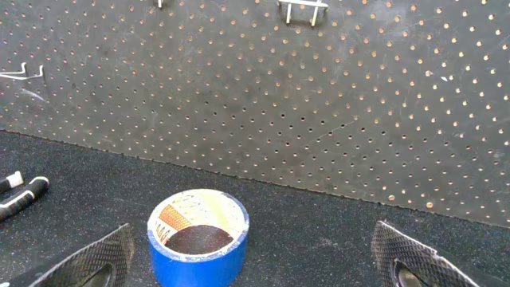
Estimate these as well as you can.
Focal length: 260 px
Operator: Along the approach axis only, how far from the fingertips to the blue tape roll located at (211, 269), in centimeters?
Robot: Roughly 6.3 centimeters ahead of the tips.
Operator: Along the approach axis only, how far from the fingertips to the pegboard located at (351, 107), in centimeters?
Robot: Roughly 23.3 centimeters ahead of the tips.
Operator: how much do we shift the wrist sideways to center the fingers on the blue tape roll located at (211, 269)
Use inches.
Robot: 1.4 inches to the left, roughly.
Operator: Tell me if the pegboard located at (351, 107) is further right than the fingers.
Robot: Yep
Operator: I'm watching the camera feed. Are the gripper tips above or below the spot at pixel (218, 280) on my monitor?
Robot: In the photo, the gripper tips are above the spot at pixel (218, 280).
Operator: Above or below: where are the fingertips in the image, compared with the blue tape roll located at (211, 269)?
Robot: In the image, the fingertips are above the blue tape roll located at (211, 269).
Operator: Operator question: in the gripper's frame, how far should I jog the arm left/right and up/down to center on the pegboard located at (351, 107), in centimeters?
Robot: It's 11.6 centimeters to the right and 3.6 centimeters down.
